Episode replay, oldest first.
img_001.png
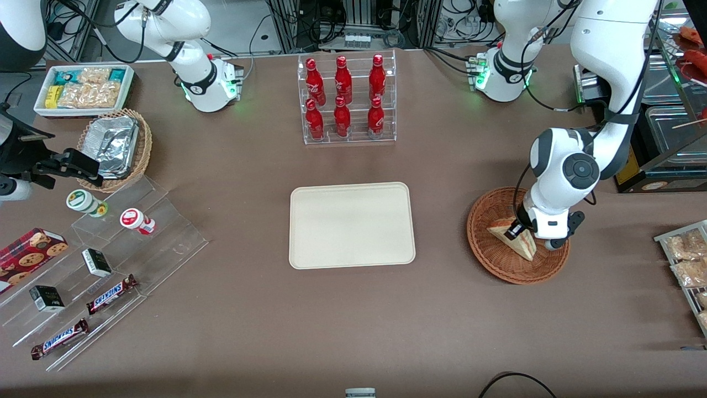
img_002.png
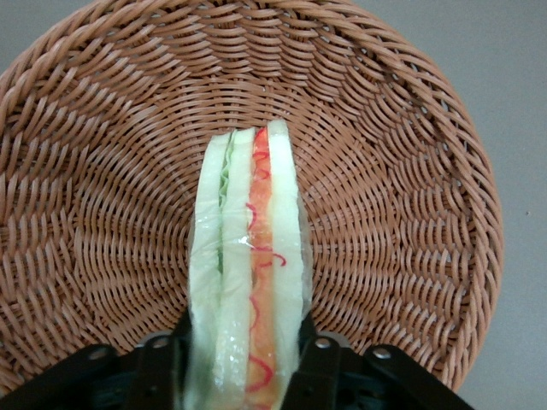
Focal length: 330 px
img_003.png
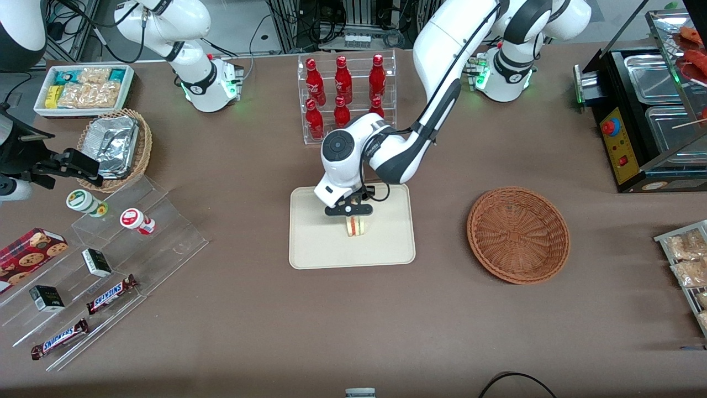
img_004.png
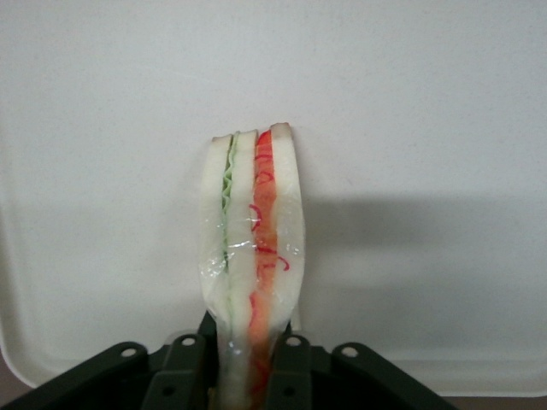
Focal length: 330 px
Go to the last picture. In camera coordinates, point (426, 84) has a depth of 188 mm.
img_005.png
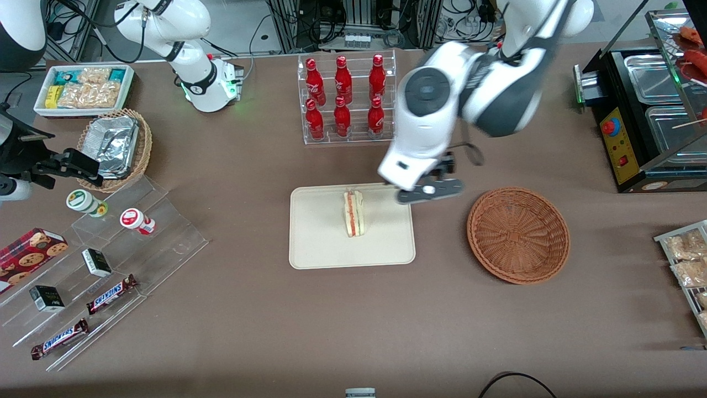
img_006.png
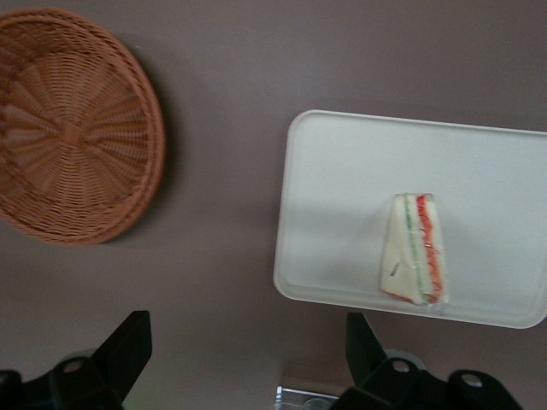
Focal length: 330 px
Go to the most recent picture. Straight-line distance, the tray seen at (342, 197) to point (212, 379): 362 mm.
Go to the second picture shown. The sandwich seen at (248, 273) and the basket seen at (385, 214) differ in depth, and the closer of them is the sandwich.
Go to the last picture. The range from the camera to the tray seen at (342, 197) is 451 mm.
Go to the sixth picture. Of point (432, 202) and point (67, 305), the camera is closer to point (432, 202).
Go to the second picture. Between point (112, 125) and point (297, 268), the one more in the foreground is point (297, 268).
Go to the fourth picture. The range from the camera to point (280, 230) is 148 mm.
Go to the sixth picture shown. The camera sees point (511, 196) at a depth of 429 mm.
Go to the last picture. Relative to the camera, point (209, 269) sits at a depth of 495 mm.
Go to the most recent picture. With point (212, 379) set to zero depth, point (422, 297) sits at -96 mm.
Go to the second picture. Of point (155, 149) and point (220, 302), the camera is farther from point (155, 149).
